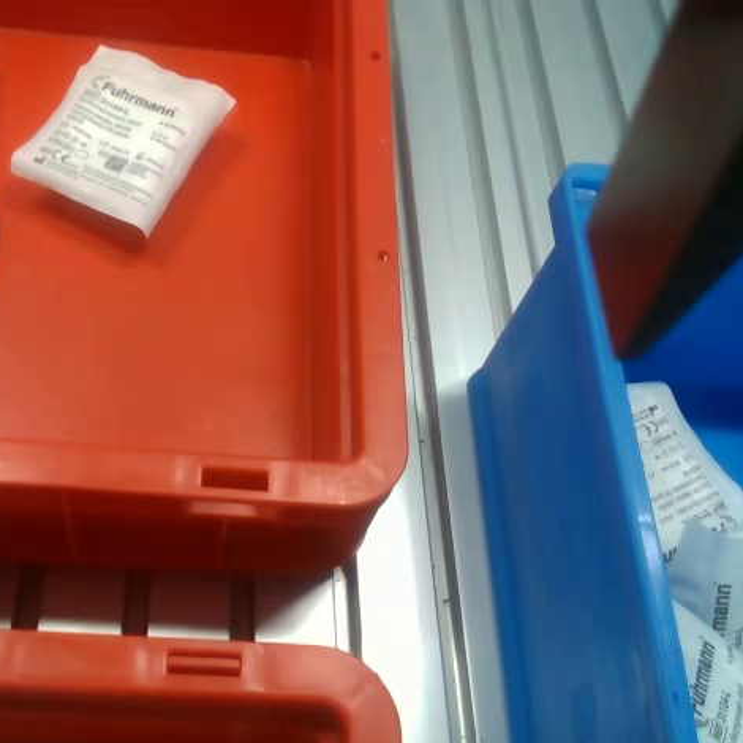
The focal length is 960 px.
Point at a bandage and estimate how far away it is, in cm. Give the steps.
Position in the image: (124, 135)
Opposite edges: (65, 96), (185, 175)
Span in the image = √((185 - 65)² + (175 - 96)²) = 144 px
Actual span ≈ 6.7 cm
Depth = focal length · actual span / span in the image = 960 · 6.7 / 144 = 44.7 cm
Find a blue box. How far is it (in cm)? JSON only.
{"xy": [549, 522], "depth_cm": 32.9}
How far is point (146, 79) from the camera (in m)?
0.448
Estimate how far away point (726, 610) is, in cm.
33.9
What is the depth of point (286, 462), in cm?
30.8
